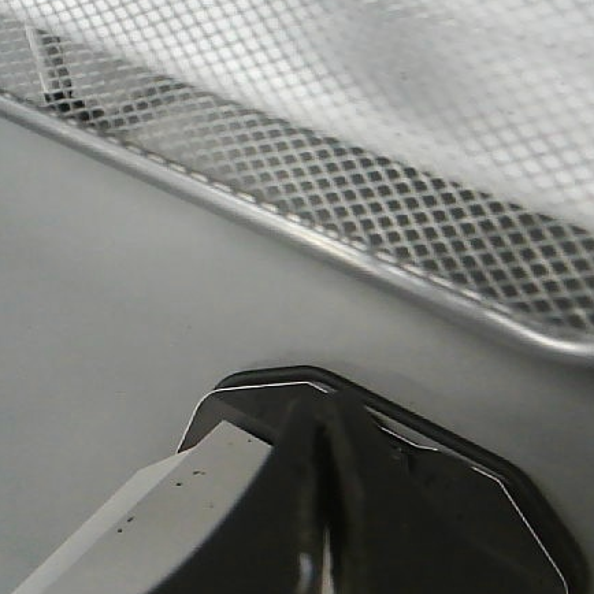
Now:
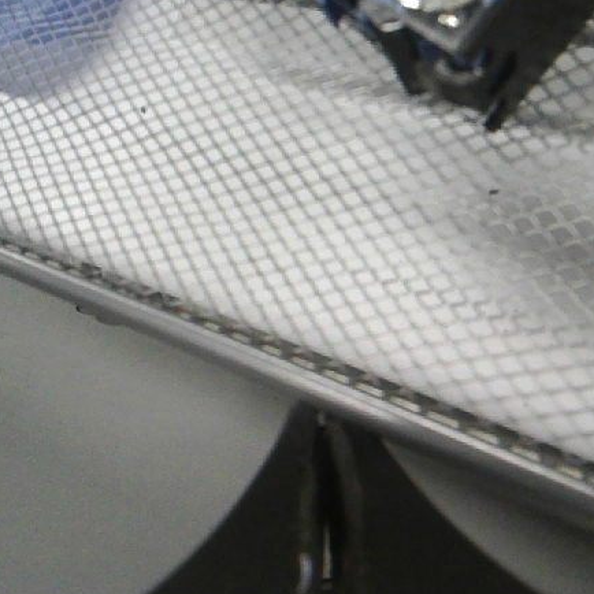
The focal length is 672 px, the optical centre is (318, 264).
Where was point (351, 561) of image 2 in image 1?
on the gripper
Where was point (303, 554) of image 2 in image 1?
on the gripper
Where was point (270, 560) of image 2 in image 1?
on the gripper
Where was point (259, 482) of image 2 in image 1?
on the gripper
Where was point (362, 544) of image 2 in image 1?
on the gripper
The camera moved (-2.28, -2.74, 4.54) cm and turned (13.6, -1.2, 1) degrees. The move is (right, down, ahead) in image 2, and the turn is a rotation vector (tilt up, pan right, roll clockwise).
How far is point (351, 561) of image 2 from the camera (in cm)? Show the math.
Same point in image 1: it moves with the camera, so can't triangulate
Estimated depth ≈ 6.8 cm
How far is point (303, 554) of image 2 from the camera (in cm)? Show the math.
Same point in image 1: it moves with the camera, so can't triangulate
Estimated depth ≈ 6.9 cm
